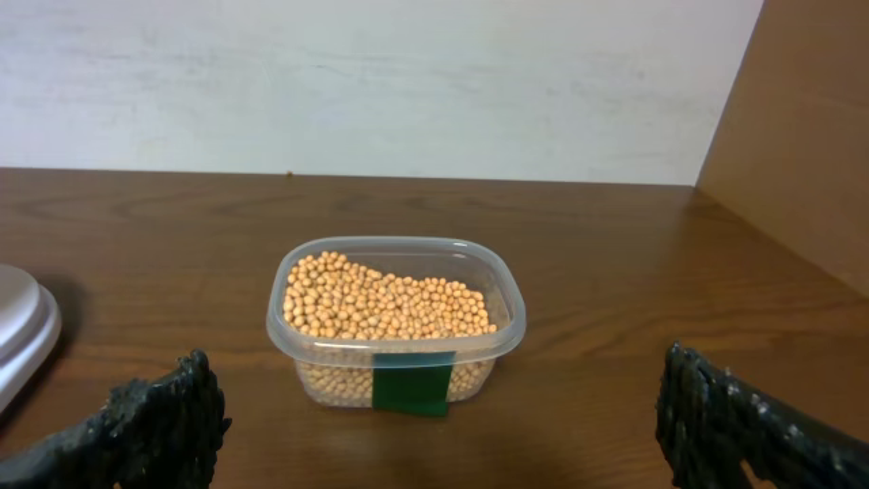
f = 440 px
From the fingertips, the distance to the beans seen at x=387, y=302 comes to 8.2in.
